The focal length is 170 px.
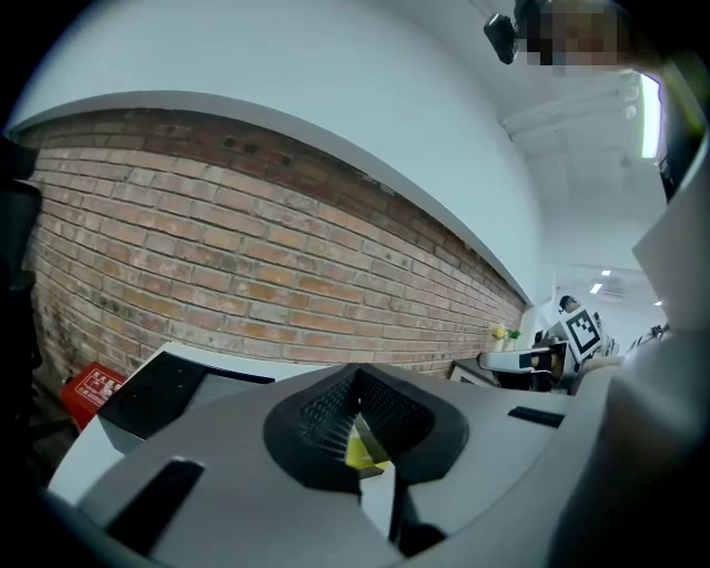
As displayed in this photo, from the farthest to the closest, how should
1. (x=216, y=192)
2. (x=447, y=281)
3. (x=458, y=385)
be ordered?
1. (x=447, y=281)
2. (x=216, y=192)
3. (x=458, y=385)

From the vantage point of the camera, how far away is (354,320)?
1.942 feet

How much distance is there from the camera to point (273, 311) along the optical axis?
0.469 m

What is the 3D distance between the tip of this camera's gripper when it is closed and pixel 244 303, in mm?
458

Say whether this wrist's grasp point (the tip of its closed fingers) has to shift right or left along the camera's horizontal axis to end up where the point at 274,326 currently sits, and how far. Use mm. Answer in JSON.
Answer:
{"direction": "left", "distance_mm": 255}

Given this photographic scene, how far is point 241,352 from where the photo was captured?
1.423 ft

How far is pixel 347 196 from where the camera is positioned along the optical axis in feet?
1.728

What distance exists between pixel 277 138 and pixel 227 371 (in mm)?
647

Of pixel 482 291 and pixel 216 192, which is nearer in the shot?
pixel 216 192

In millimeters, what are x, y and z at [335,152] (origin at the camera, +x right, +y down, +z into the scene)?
(-59, -387, 419)

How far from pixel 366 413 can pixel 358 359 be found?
22.90 inches

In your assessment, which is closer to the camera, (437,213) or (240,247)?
(240,247)

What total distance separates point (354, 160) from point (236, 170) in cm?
34.9

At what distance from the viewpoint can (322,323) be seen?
0.540m

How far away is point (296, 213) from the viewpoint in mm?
465

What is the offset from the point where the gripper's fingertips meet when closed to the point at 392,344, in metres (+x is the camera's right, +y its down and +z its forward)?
(0.148, 0.209, 0.576)

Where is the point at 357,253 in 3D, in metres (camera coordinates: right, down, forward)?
(0.007, -0.103, 0.567)

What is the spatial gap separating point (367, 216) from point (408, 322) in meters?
0.474

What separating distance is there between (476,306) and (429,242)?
25.93 inches

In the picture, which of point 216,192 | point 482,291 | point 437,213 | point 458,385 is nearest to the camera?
point 458,385

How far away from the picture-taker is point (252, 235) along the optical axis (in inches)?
16.54

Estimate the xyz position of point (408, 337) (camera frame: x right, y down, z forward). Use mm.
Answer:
(242, 249, 725)

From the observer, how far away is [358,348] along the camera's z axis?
61.4cm

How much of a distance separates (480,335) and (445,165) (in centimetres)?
121.6

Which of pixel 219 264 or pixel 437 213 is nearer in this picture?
pixel 219 264

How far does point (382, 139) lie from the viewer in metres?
0.401

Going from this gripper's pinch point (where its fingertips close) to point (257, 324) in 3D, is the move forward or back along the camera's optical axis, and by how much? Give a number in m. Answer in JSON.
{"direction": "forward", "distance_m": 0.342}
